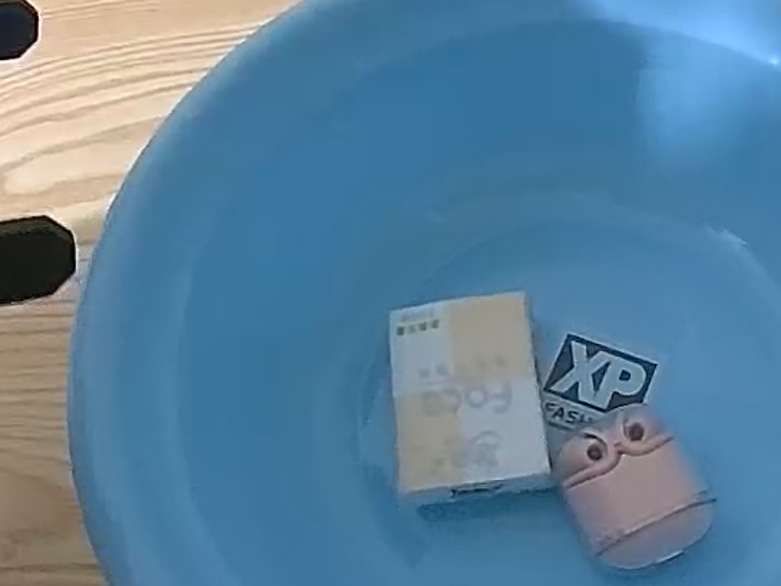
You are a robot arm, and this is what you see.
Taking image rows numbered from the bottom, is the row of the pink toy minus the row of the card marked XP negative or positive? negative
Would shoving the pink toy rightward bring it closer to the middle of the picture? no
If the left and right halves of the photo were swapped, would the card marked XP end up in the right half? no
